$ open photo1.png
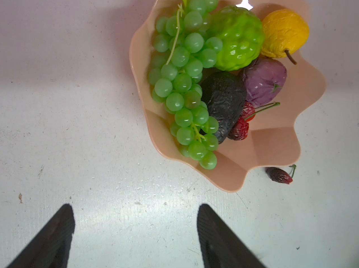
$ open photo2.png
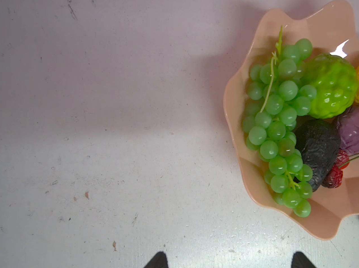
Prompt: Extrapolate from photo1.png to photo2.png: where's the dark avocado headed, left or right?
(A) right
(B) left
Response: A

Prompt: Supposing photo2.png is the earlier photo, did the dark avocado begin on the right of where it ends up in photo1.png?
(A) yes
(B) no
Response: A

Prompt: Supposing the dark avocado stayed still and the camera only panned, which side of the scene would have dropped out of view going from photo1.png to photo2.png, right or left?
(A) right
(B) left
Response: A

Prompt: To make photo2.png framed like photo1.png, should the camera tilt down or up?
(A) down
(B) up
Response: A

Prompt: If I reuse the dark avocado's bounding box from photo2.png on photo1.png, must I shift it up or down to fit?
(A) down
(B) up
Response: B

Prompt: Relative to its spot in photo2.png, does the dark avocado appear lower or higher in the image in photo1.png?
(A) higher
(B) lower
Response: A

